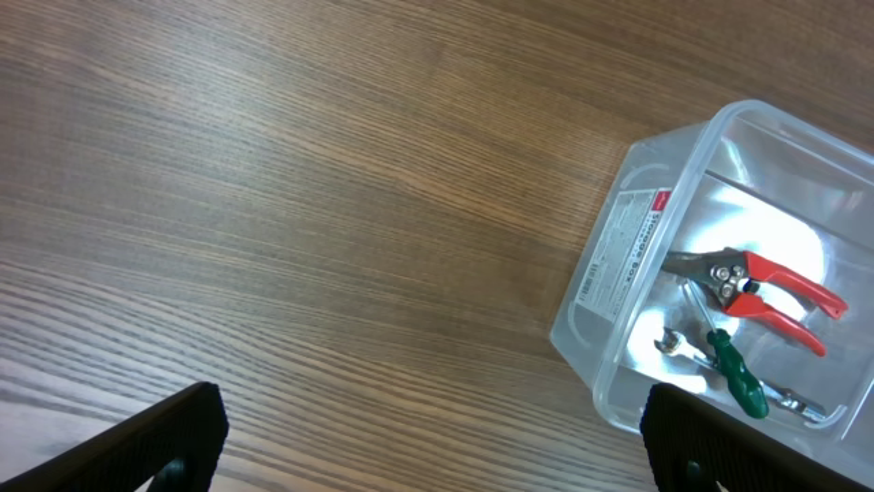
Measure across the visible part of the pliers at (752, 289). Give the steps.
Real size ~ 4.6 cm
Endpoints: (741, 316), (766, 260)
Size in pixels = sqrt((766 - 741)**2 + (316 - 260)**2) = 61 px
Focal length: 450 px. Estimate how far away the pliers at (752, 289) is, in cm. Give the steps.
Distance from the camera = focal length * real size / size in pixels = 450 * 4.6 / 61 = 33.9 cm
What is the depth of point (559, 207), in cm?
31.9
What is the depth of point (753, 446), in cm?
6.5
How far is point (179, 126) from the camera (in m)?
0.278
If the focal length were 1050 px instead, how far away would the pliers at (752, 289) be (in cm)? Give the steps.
Distance from the camera = focal length * real size / size in pixels = 1050 * 4.6 / 61 = 79.2 cm
